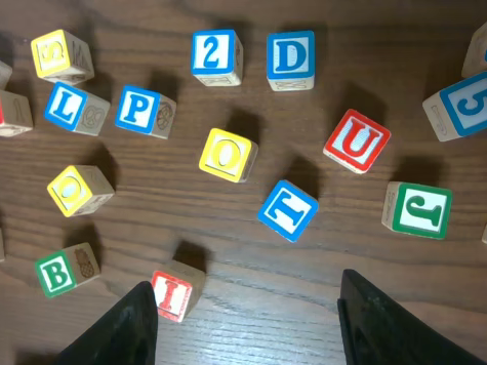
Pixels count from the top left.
* **the blue-framed cube at (290, 206) aperture needed (centimetres):** 3.1
* **lens-to-yellow cube at (232, 150) distance (centimetres):** 22.1
* **the blue-framed cube at (290, 206) / the yellow cube at (232, 150) distance (centimetres):** 5.3
